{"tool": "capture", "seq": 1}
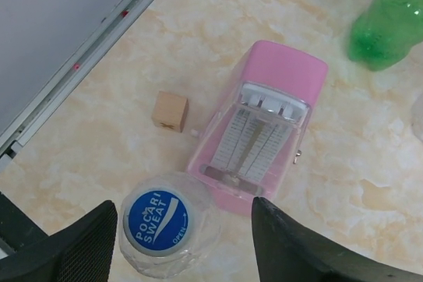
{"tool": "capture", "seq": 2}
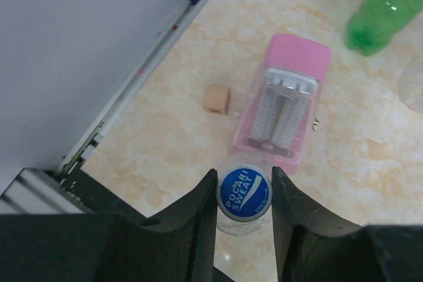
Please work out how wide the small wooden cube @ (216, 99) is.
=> 3.3 centimeters
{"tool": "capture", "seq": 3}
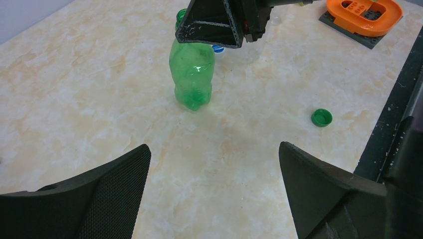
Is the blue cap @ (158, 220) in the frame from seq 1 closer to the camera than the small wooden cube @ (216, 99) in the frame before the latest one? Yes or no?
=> yes
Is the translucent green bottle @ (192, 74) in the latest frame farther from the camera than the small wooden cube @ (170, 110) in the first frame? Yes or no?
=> no
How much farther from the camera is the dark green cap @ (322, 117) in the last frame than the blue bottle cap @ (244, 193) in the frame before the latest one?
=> 23.5 centimeters
